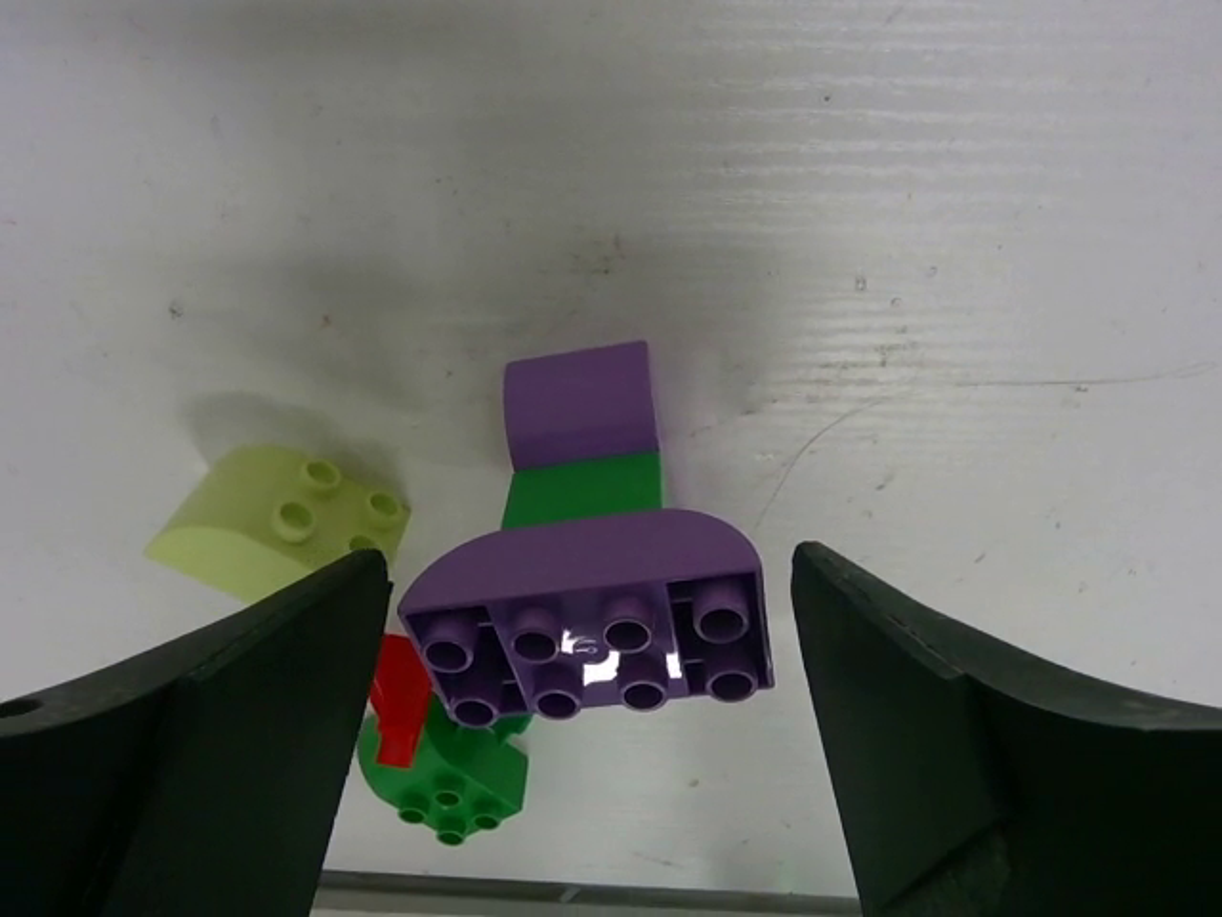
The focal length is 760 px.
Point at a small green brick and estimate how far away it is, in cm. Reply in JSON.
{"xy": [592, 488], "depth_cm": 14.9}
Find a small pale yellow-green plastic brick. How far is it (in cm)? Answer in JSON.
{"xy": [273, 514], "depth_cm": 16.3}
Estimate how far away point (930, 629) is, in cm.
9.8
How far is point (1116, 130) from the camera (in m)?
0.136
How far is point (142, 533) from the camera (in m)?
0.198
